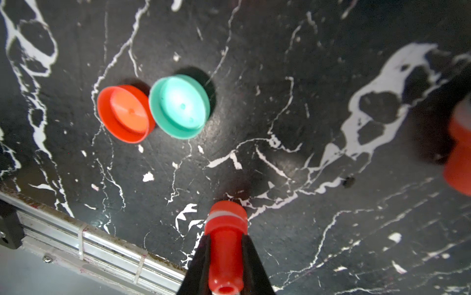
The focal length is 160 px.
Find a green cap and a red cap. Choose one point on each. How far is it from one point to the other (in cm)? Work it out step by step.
Green cap: at (179, 100), depth ≈ 7.5 cm
Red cap: at (125, 115), depth ≈ 8.4 cm
Offset in the image plane ≈ 3.1 cm
Depth offset = 8.4 - 7.5 = 0.9 cm
Total distance = √(offset in the image plane² + depth offset²) = √(3.1² + 0.9²) = 3.2 cm
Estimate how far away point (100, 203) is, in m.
0.129
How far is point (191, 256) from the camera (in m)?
0.143
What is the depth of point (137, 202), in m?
0.120
